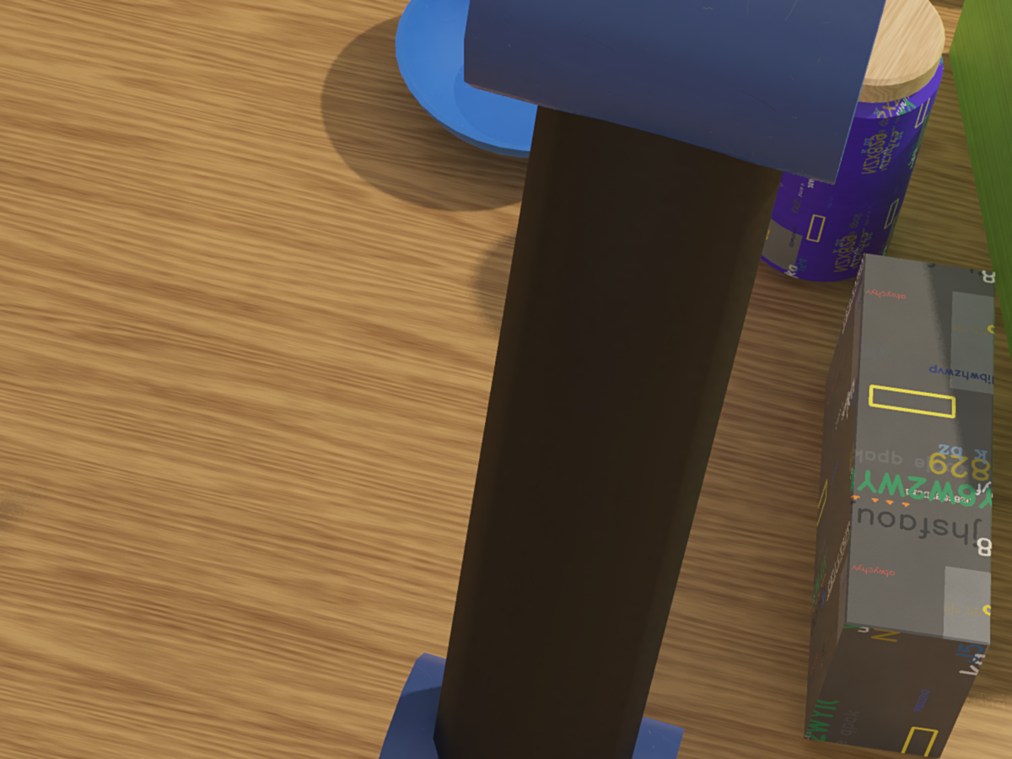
The depth at the box at pixel (904, 509) is 108.2 centimetres.
The depth at point (990, 385) is 112.3 centimetres.
The depth at point (732, 357) is 76.3 centimetres.
The depth at point (943, 114) is 134.3 centimetres.
The depth at point (691, 567) is 117.1 centimetres.
